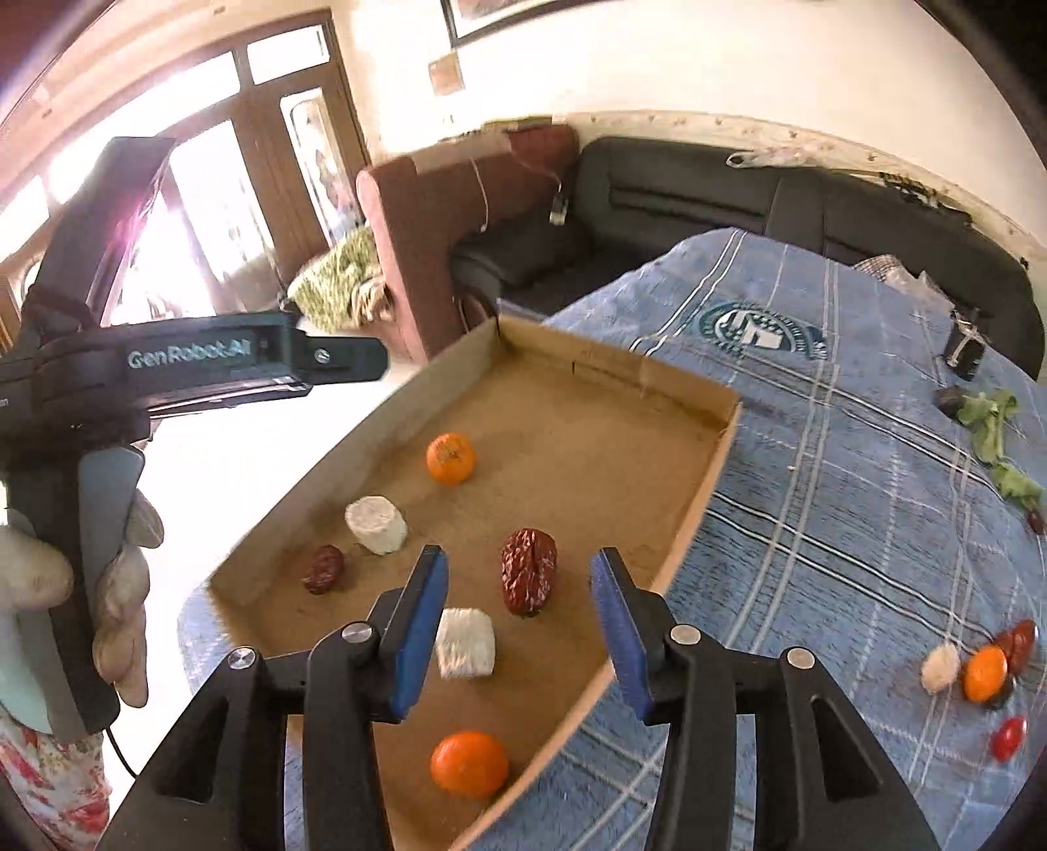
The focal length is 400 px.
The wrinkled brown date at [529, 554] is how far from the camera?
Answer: 19.3cm
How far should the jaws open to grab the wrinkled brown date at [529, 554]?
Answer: 2.6cm
